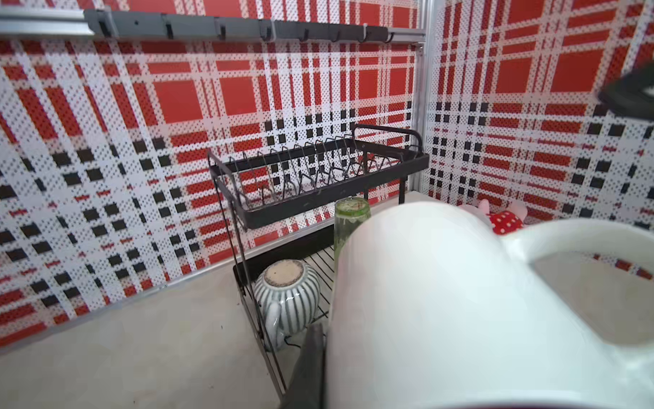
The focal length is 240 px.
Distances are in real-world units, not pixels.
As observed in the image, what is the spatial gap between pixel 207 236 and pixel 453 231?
0.617 metres

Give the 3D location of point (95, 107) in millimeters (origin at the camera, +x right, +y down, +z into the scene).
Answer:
(-393, -154, 417)

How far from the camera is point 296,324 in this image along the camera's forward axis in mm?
344

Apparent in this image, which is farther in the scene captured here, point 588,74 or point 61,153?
point 588,74

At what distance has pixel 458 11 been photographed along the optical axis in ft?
2.061

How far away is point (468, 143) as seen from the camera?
69.8 centimetres

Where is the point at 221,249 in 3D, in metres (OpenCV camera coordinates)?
(-0.270, 0.108, 0.628)

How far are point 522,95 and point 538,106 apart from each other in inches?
1.72

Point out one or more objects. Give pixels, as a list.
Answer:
- held mug (431, 304)

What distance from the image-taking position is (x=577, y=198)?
526mm

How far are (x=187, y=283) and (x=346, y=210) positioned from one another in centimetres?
38.0

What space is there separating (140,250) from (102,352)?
189 mm

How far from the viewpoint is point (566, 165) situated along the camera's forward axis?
527 mm

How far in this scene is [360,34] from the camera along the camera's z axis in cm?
58.0

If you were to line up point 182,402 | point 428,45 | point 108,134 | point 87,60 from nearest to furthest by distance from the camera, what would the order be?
point 182,402, point 87,60, point 108,134, point 428,45

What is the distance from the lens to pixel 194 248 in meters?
0.591

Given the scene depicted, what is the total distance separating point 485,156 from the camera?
667 millimetres

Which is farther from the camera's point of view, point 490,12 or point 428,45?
point 428,45
